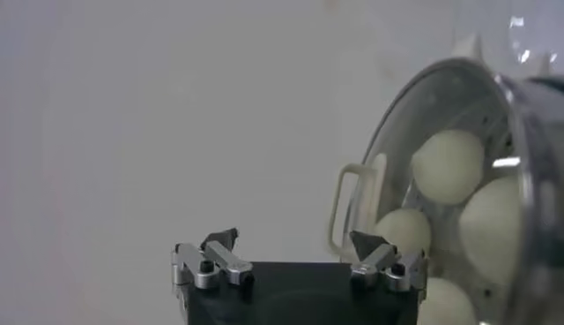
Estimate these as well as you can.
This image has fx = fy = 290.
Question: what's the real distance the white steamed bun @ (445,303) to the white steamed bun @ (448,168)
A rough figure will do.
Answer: roughly 123 mm

